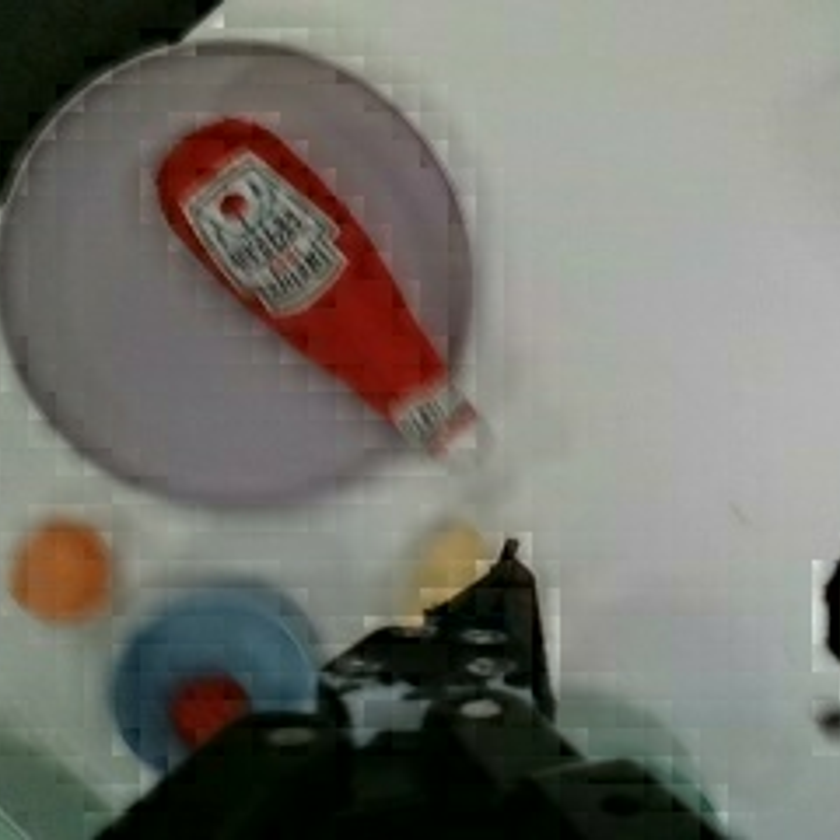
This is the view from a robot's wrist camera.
1. In this image, is the ketchup narrower than 10 centimetres? Yes or no?
yes
2. Check the length of the ketchup. In cm, please. Number only.
20.2
3. Find the depth of the ketchup. In cm, please. Number only.
52.4
